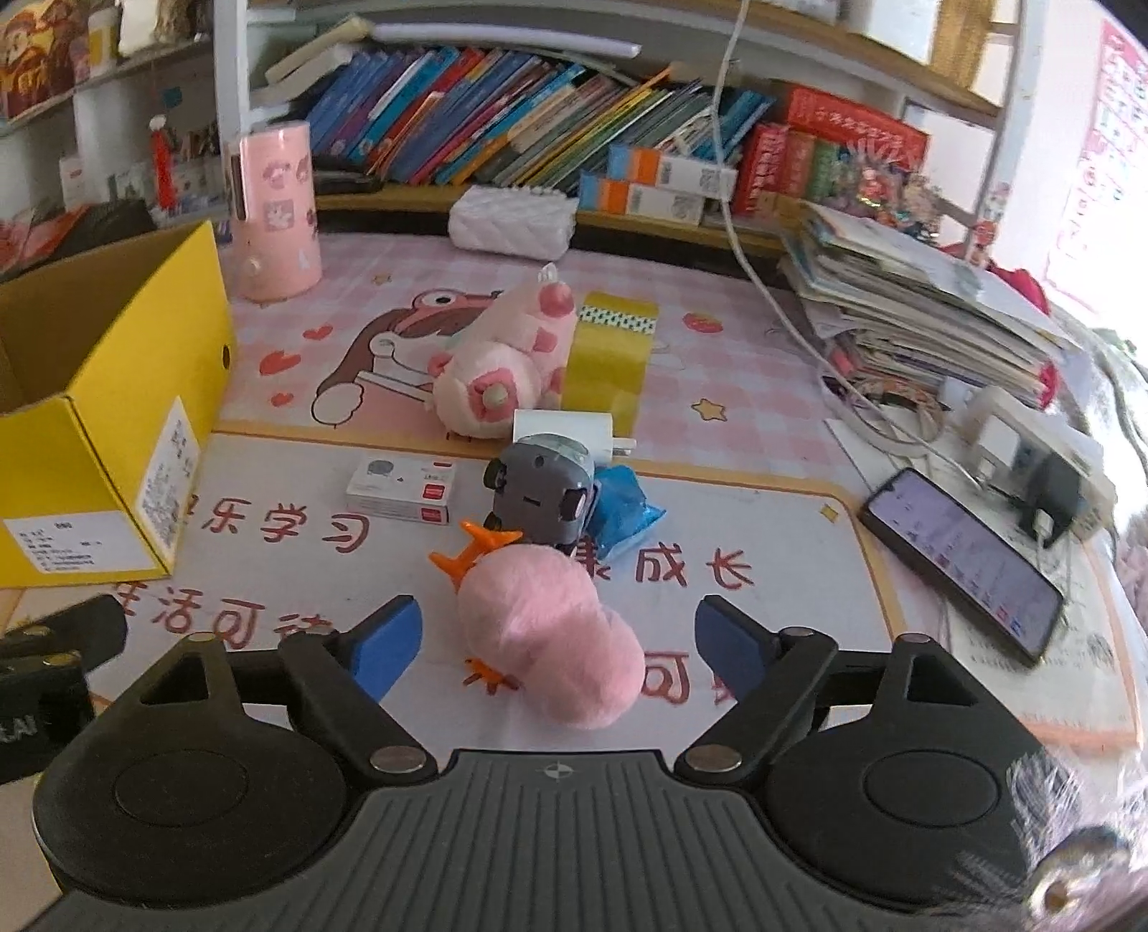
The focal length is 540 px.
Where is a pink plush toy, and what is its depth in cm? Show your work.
Location: (532, 613)
Edges: (474, 564), (634, 700)
Span in pixels = √((634 - 474)² + (700 - 564)²) = 210 px
Actual span ≈ 7.5 cm
Depth = focal length · actual span / span in pixels = 540 · 7.5 / 210 = 19.3 cm
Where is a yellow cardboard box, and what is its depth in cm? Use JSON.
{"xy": [117, 341], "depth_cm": 17.5}
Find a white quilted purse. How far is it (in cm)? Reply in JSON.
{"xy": [511, 221], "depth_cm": 48.1}
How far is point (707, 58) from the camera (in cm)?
52.6
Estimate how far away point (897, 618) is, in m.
0.244
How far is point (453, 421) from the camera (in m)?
0.290
